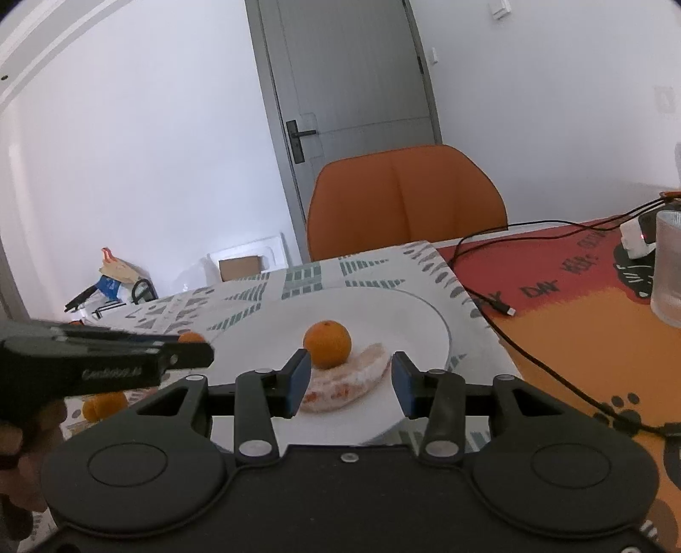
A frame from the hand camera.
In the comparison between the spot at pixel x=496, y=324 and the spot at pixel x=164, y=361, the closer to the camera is the spot at pixel x=164, y=361.
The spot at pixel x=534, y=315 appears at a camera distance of 10.9 inches.
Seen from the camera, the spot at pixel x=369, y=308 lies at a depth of 11.7 inches.
